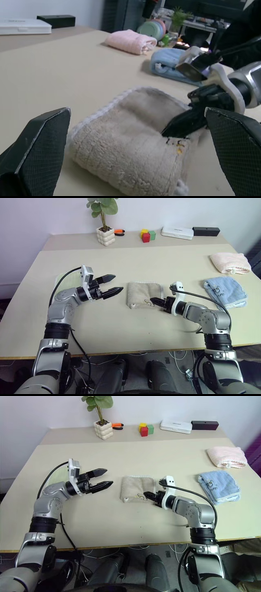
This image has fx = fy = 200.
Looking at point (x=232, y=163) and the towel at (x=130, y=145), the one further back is the towel at (x=130, y=145).
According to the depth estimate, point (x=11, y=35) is five hundred thirty-eight millimetres from the camera.
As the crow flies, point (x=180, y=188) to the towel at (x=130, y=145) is fifty-eight millimetres.
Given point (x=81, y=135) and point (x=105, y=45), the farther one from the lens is point (x=105, y=45).
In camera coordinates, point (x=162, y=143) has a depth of two hundred fourteen millimetres.
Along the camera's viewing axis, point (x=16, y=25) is five hundred thirty-nine millimetres out.
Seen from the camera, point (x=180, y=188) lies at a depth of one hundred seventy-three millimetres.
